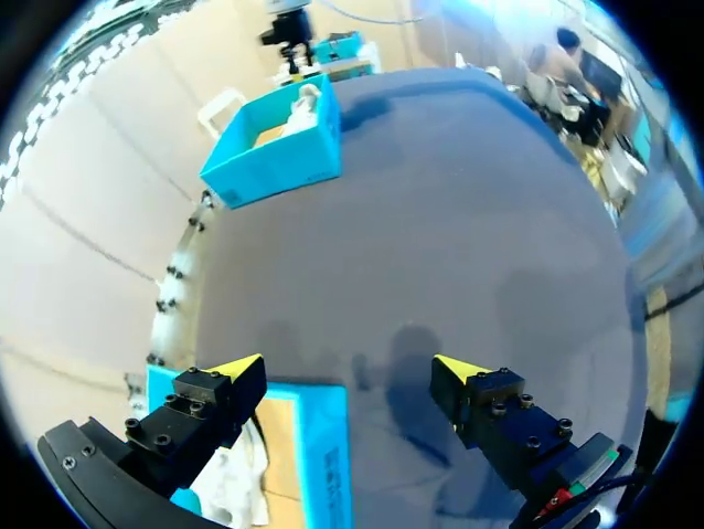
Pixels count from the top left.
1. Camera-to-pixel (170,285) range in inches? Leave out the unit.
65.8
2. From the camera's viewpoint, is pixel (278,130) closer in than the wall located at (321,441)? Yes or no?
No.
3. Which has the lower depth value, pixel (480,325) or pixel (397,123)?
pixel (480,325)
4. Pixel (274,438) vs pixel (359,125), which is nearer the lens?
pixel (274,438)
5. the depth at pixel (295,302) in inches? Leave out the unit.
15.1
